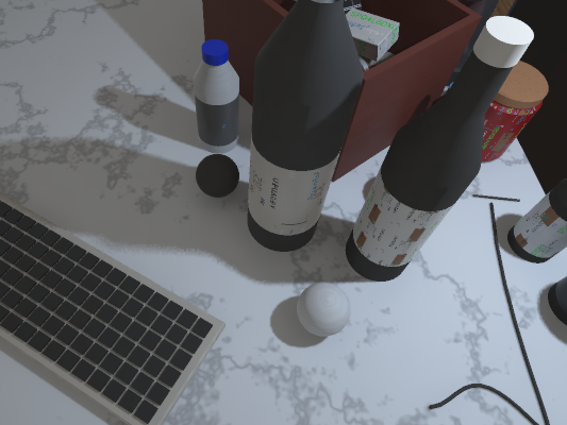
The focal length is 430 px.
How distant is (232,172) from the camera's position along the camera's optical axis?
0.524 metres

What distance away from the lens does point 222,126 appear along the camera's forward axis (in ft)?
1.826

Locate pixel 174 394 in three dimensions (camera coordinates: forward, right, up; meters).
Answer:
(0.406, -0.105, -0.177)

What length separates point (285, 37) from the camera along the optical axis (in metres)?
0.316

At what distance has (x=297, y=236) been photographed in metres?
0.495

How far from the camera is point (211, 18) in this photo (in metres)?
0.620

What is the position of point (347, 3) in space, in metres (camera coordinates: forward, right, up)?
(0.610, 0.087, 0.288)

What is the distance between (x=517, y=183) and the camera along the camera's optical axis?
61.9cm

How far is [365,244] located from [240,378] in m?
0.193

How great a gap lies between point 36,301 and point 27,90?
35.5 cm

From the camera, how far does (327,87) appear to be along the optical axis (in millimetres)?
324

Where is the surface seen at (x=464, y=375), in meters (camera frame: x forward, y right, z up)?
(0.460, 0.192, -0.174)

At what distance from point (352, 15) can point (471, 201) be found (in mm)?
292

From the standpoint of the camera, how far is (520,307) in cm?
51.2

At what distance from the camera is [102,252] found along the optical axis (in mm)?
483

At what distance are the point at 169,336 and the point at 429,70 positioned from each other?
43.4cm
